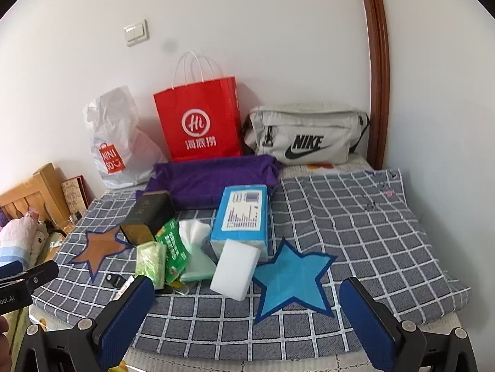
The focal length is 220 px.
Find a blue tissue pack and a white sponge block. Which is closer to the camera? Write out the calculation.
Blue tissue pack: pixel (241, 219), depth ~ 37.3 cm
White sponge block: pixel (239, 259), depth ~ 30.4 cm
Compare the depths: 30.4 < 37.3
Answer: white sponge block
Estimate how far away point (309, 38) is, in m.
0.513
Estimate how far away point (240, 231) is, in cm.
35.1
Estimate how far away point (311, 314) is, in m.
0.276
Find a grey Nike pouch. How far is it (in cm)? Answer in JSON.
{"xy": [298, 134], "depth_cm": 57.7}
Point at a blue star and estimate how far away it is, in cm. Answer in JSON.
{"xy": [290, 278], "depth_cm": 32.5}
